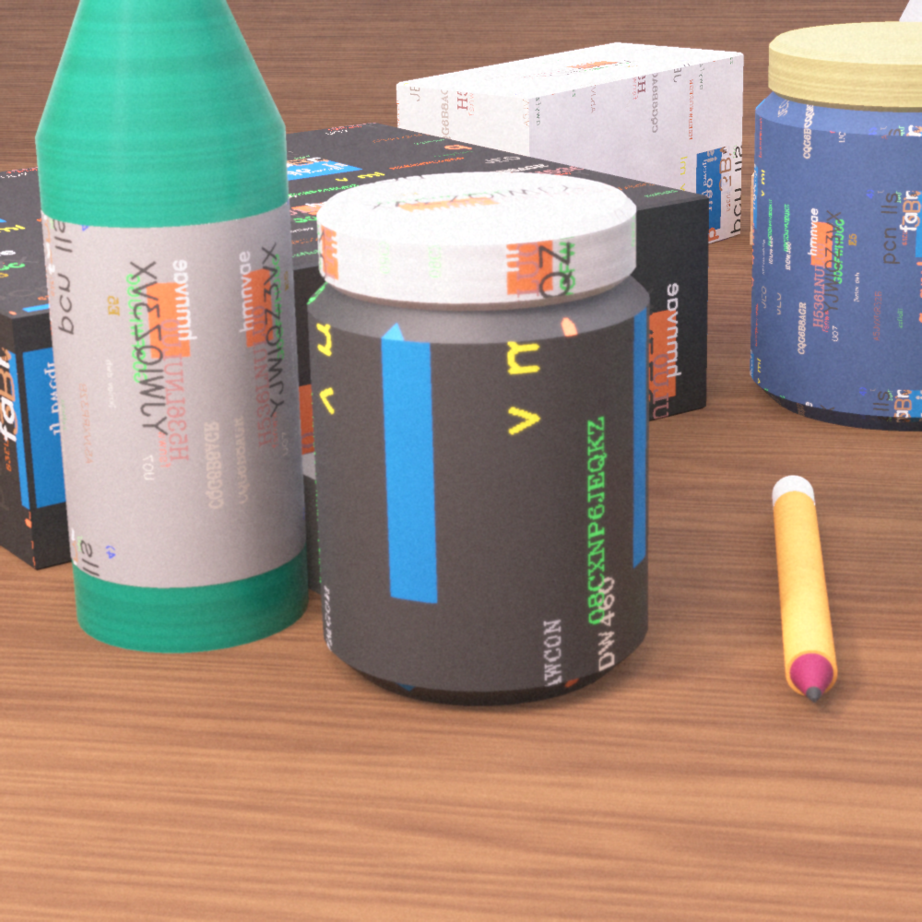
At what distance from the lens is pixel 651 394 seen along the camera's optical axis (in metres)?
0.593

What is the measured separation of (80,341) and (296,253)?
108 mm

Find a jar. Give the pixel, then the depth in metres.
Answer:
(481, 434), 0.395 metres

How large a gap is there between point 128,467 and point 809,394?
0.224 meters

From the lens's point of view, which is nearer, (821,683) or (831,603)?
(821,683)

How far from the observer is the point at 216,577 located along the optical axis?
0.444 metres

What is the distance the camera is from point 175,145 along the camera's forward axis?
415 millimetres

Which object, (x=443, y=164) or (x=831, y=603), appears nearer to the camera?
(x=831, y=603)

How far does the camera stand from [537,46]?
1.389 m

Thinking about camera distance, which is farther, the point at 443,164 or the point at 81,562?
the point at 443,164

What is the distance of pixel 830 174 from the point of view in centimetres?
56.3

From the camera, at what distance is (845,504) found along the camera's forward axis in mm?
526

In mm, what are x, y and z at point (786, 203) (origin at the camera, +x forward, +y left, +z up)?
(577, -89, 71)

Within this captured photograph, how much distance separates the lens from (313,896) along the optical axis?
1.147 feet

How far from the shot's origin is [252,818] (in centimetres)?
37.6

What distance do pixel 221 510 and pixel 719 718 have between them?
112mm

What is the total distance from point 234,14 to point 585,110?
93.2 cm

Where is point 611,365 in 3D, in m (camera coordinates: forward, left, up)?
(0.402, -0.029, 0.018)
